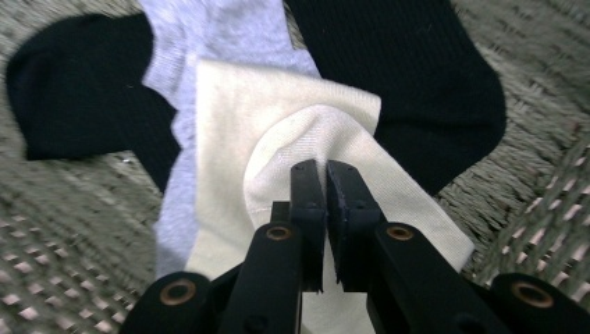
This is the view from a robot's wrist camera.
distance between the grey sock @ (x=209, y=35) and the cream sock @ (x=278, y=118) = 66 mm.
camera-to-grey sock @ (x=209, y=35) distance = 144 mm.
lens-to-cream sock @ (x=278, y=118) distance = 111 mm.
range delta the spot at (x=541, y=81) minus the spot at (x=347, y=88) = 39 mm.
